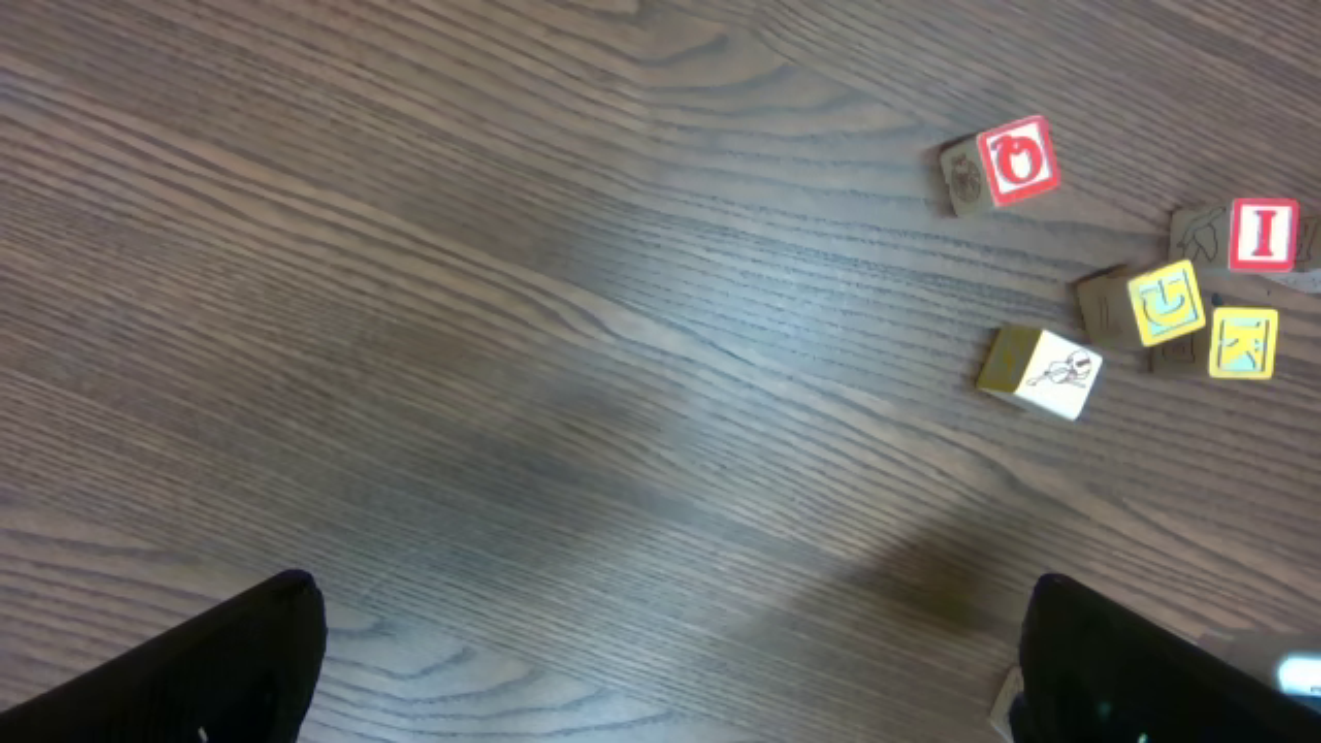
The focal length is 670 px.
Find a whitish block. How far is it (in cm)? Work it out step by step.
Location: (1039, 372)
Opposite edges: (1025, 406), (1055, 336)
Apparent span = sqrt((1055 - 1025)^2 + (406 - 336)^2) = 76 px
True span: about 3.1 cm
Distance from the camera = focal length * true span / apparent span = 670 * 3.1 / 76 = 27.3 cm
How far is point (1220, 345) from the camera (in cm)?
27.9
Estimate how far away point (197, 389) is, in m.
0.271
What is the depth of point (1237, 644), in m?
0.180
